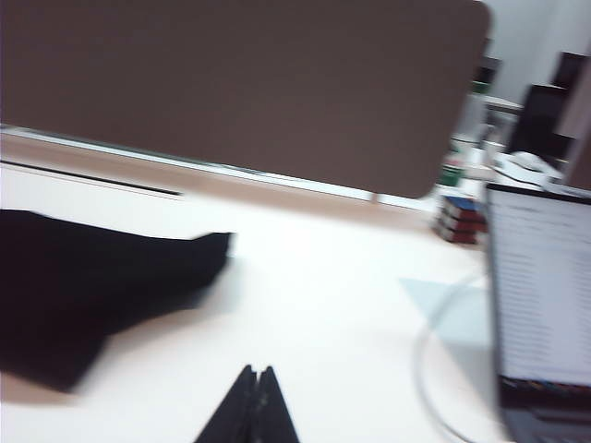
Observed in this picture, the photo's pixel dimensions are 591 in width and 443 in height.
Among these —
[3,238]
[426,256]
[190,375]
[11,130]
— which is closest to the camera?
[190,375]

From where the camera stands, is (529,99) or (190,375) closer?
(190,375)

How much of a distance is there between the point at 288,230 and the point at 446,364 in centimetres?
28.3

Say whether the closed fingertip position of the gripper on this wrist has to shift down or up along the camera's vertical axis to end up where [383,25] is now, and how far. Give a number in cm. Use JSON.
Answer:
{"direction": "up", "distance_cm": 32.4}

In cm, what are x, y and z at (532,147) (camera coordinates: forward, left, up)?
(217.7, -119.4, 37.6)

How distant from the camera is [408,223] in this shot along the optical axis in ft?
2.287

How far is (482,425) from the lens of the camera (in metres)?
0.333

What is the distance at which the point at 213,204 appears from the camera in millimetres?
635

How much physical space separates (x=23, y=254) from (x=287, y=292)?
0.259m

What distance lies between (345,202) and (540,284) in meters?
0.395

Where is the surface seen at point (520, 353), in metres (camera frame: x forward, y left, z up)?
(0.356, -0.185, -0.113)

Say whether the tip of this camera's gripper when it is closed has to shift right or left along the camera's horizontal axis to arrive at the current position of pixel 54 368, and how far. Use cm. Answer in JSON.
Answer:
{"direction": "left", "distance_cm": 16.6}

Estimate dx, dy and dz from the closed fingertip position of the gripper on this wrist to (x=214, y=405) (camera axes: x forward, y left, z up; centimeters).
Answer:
(21.2, 5.4, -9.8)

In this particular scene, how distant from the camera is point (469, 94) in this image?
65.8cm

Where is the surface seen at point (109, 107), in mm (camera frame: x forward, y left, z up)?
(723, 328, 193)

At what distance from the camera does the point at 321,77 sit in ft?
2.183

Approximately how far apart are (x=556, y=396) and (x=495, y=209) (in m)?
0.168

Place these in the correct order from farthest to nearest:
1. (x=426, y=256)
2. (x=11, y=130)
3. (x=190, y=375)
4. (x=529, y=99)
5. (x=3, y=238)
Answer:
(x=529, y=99) → (x=11, y=130) → (x=426, y=256) → (x=3, y=238) → (x=190, y=375)

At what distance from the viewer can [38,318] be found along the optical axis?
313mm

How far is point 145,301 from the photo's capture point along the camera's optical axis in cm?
35.8

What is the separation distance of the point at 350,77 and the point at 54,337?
21.06 inches

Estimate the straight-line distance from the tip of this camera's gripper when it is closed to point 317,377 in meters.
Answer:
0.271

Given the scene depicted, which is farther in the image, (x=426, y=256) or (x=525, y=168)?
(x=525, y=168)

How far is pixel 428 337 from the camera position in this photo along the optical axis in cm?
42.5

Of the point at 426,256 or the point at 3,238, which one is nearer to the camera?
the point at 3,238

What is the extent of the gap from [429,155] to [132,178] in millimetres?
490

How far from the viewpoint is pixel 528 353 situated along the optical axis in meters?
0.356
